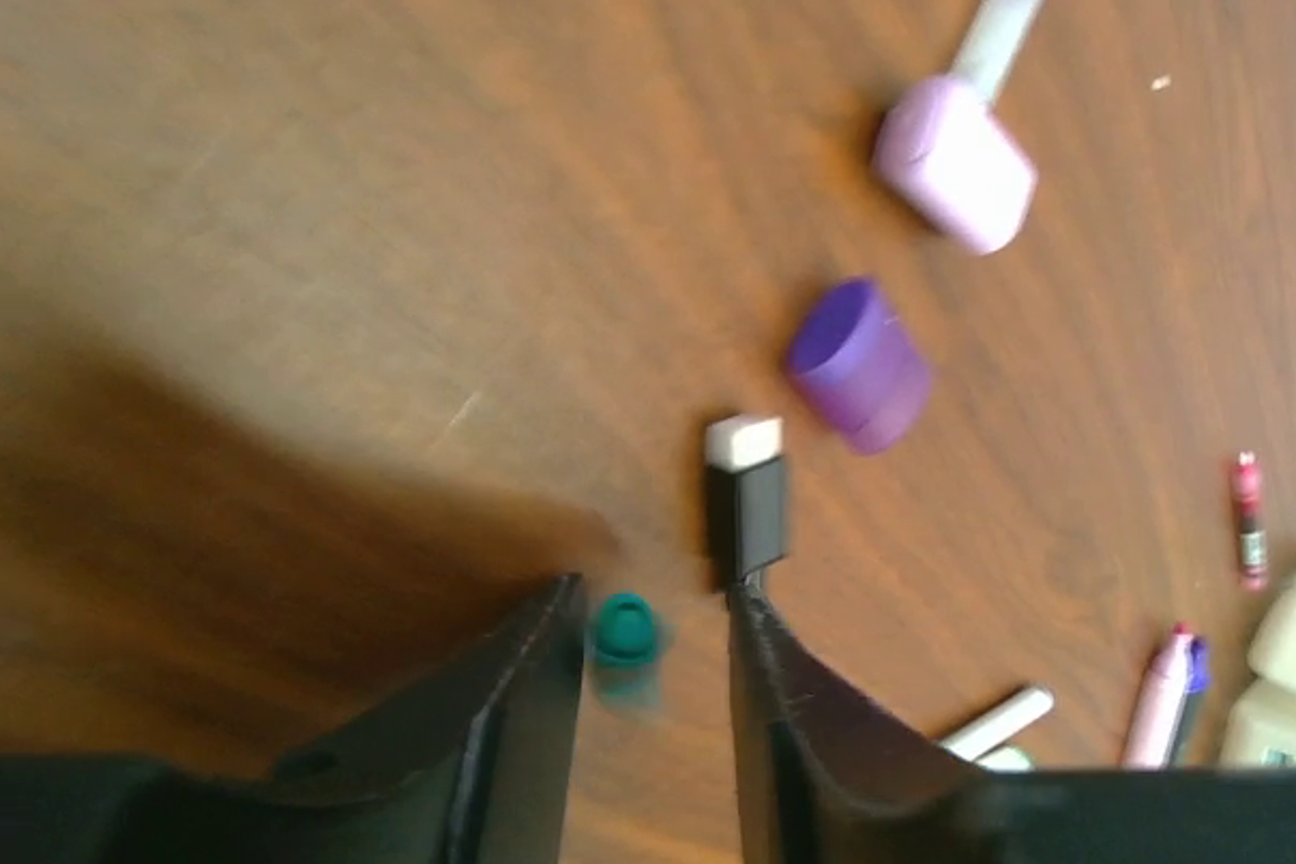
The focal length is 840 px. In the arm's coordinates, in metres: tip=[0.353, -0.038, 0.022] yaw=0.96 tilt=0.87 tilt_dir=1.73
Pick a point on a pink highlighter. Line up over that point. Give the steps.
Pink highlighter: pixel (947, 155)
Spot straight below the gripper: (607, 576)
Offset right in the image ≈ 0.071 m
Offset up in the image ≈ 0.079 m
Image right, in the arm's axes = (cos(yaw), sin(yaw)) = (cos(0.96), sin(0.96)) = (0.574, 0.819)
Image up, in the arm's axes = (-sin(yaw), cos(yaw)) = (-0.819, 0.574)
Move = offset right × image right + offset up × image up = 0.071 × (0.574, 0.819) + 0.079 × (-0.819, 0.574) = (-0.024, 0.103) m
Goal = tip + move = (0.353, -0.038) + (-0.024, 0.103) = (0.329, 0.065) m
Length of the move = √((-0.024)² + 0.103²) = 0.106 m
Lined up already (within 0.02 m)? 0.106 ≥ 0.02, so no
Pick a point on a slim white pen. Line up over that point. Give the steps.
Slim white pen: pixel (983, 734)
Spot straight below the gripper: (607, 576)
Offset right in the image ≈ 0.143 m
Offset up in the image ≈ -0.096 m
Image right, in the arm's axes = (cos(yaw), sin(yaw)) = (cos(0.96), sin(0.96)) = (0.574, 0.819)
Image up, in the arm's axes = (-sin(yaw), cos(yaw)) = (-0.819, 0.574)
Move = offset right × image right + offset up × image up = 0.143 × (0.574, 0.819) + (-0.096) × (-0.819, 0.574) = (0.161, 0.062) m
Goal = tip + move = (0.353, -0.038) + (0.161, 0.062) = (0.514, 0.024) m
Length of the move = √(0.161² + 0.062²) = 0.173 m
Lined up already (within 0.02 m)? 0.173 ≥ 0.02, so no
